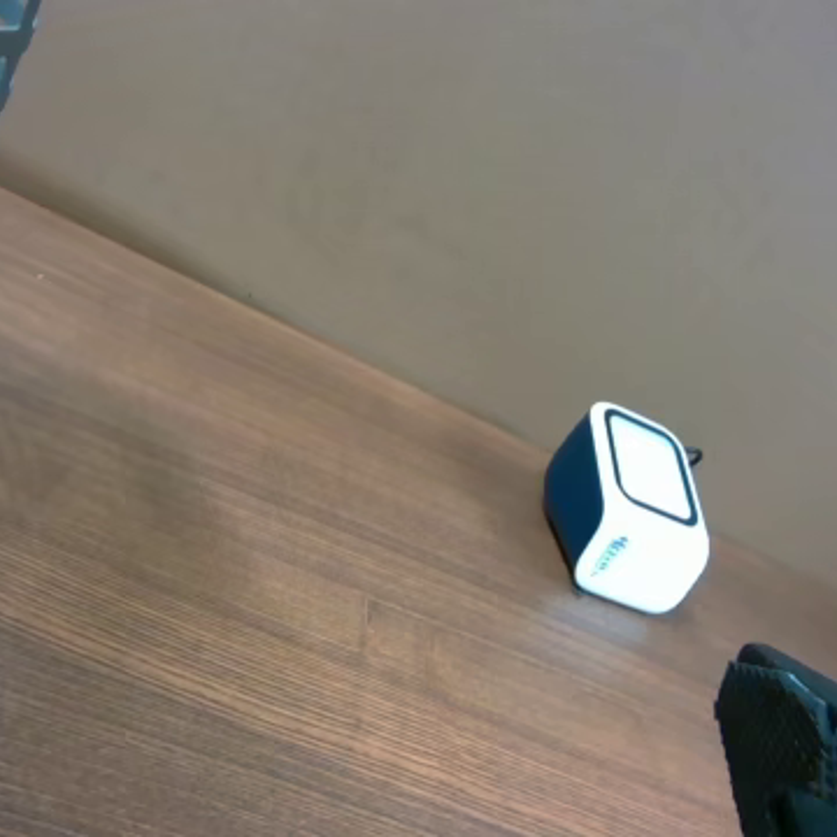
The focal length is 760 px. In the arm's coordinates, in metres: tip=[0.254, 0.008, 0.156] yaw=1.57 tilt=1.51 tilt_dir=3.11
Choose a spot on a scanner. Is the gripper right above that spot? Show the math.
Scanner: pixel (626, 540)
Spot straight below the gripper: below the picture
Error right in the picture ≈ 0.263 m
Error up in the picture ≈ 0.315 m
Picture right, in the arm's axes = (cos(yaw), sin(yaw)) = (cos(1.57), sin(1.57)) = (0.001, 1.000)
Picture up, in the arm's axes = (-sin(yaw), cos(yaw)) = (-1.000, 0.001)
Move = error right · picture right + error up · picture up = 0.263 · (0.001, 1.000) + 0.315 · (-1.000, 0.001) = (-0.315, 0.263) m
Target = tip + move = (0.254, 0.008) + (-0.315, 0.263) = (-0.061, 0.271) m
Distance to move = √((-0.315)² + 0.263²) = 0.410 m
Lined up (within 0.02 m)? 0.410 ≥ 0.02, so no
